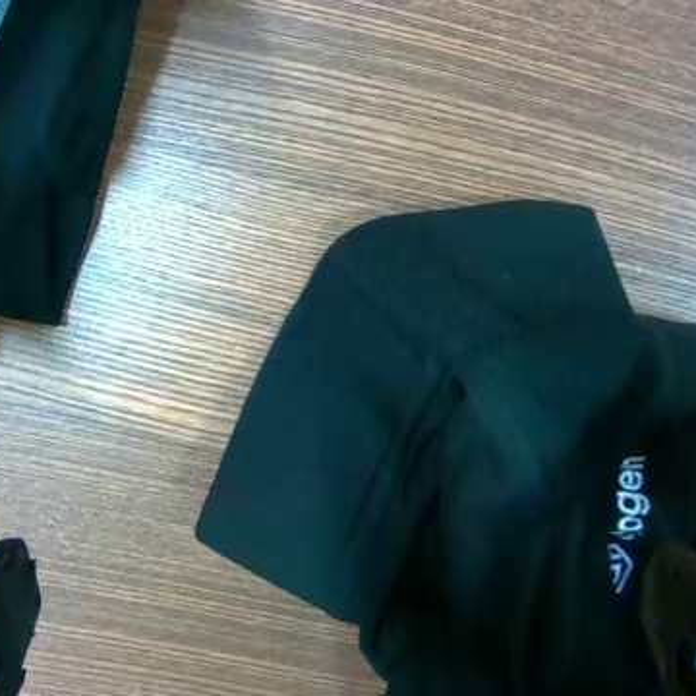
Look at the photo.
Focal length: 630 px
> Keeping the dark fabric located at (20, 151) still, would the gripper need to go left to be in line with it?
Yes
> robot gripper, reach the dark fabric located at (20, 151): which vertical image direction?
Up
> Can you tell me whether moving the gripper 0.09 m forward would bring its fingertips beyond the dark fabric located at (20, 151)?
No
